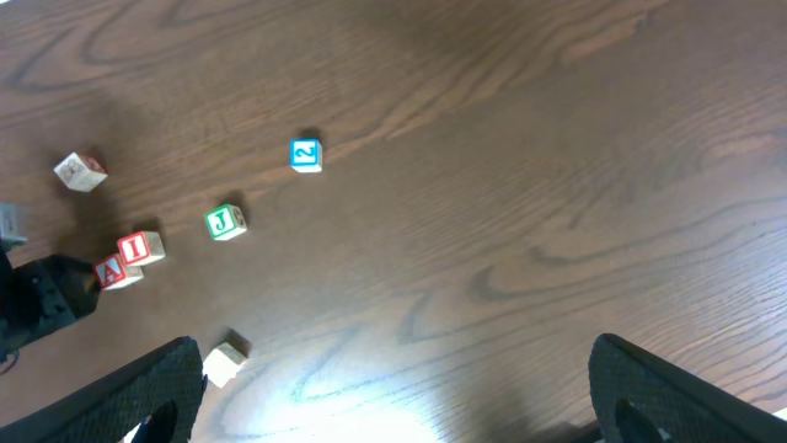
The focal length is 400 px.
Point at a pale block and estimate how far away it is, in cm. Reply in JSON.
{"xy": [116, 275], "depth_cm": 42.7}
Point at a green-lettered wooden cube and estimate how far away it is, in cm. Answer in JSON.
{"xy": [225, 220], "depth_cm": 42.8}
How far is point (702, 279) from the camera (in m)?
0.445
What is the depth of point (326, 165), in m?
0.462
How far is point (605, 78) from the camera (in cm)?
46.5
